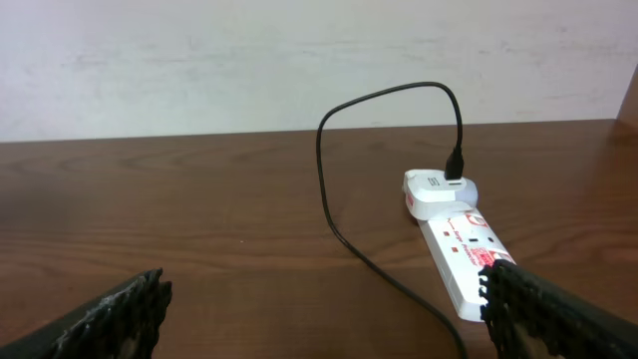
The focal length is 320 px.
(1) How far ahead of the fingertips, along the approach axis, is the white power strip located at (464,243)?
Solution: 175 mm.
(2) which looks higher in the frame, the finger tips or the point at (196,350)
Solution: The finger tips.
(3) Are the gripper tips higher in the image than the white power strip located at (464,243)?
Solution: No.
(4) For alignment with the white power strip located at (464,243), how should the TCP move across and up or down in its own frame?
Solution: 135 mm right, then 108 mm down.
